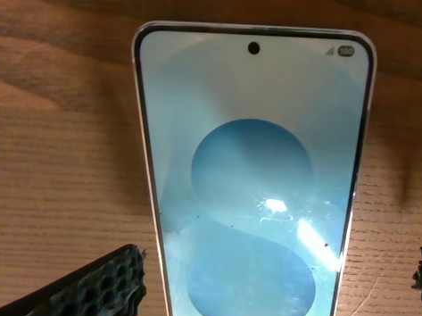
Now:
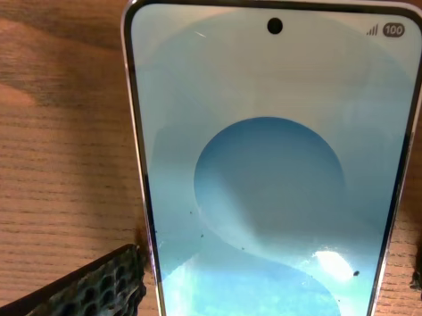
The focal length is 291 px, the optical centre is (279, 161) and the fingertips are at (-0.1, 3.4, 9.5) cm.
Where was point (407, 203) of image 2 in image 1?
[367, 187]
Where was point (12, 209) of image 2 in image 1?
[35, 197]
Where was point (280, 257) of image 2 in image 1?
[262, 232]
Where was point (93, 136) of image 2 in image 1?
[107, 135]
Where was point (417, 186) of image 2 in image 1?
[375, 173]
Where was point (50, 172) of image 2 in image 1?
[69, 166]
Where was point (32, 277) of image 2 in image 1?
[53, 256]
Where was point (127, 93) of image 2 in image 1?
[136, 100]
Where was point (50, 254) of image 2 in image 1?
[69, 236]
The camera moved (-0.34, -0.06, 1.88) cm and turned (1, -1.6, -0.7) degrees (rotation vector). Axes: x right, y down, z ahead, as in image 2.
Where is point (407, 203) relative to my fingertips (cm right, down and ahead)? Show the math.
In image 1: (367, 187)
Lens distortion: small
With the camera's turn undone = (367, 187) rotated by (-1, 1.6, 0.7) degrees = (376, 194)
Disparity in x = 376 - 407 = -31 px
Pixels from centre = 376 - 279 = 97 px
Depth = (focal length * move right - pixels from centre * move ahead) / disparity = (291 * (-0.34) - 97 * 1.88) / (-31) = (-98.94 - 182.36) / (-31) = -281.3 / (-31) = 9.1 cm
Right of the camera = (x - centre x) * depth / focal length = (407 - 279) * 9.1 / 291 = 4.0 cm
Down from the camera = (y - centre y) * depth / focal length = (203 - 161) * 9.1 / 291 = 1.3 cm
From the fingertips = (right, down, depth) - fingertips = (4.0, 1.3, 9.1) - (-0.1, 3.4, 9.5) = (4.1, -2.1, -0.4) cm
Between the fingers? no
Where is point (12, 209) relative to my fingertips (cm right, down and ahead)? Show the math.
In image 1: (35, 197)
Lens distortion: small
With the camera's turn undone = (35, 197) rotated by (-1, 1.6, 0.7) degrees = (48, 198)
Disparity in x = 48 - 12 = 36 px
Pixels from centre = 48 - 279 = -231 px
Depth = (focal length * move right - pixels from centre * move ahead) / disparity = (291 * (-0.34) - (-231) * 1.88) / 36 = (-98.94 - (-434.28)) / 36 = 335.34 / 36 = 9.3 cm
Right of the camera: about -8.7 cm
Down from the camera: about 1.6 cm
From the fingertips = (right, down, depth) - fingertips = (-8.7, 1.6, 9.3) - (-0.1, 3.4, 9.5) = (-8.6, -1.8, -0.2) cm
Between the fingers? no
